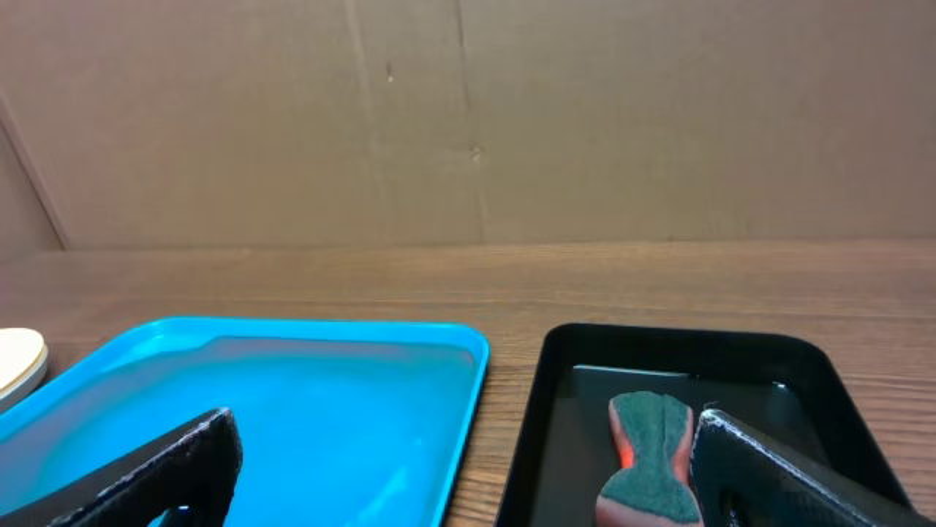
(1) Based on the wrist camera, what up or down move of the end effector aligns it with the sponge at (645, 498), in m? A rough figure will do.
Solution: Target offset 0.15 m down.
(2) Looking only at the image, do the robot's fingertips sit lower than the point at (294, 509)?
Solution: No.
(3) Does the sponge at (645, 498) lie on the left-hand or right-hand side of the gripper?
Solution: Pretty sure it's right.
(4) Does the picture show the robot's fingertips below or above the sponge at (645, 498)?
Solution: The robot's fingertips appear above the sponge at (645, 498) in the picture.
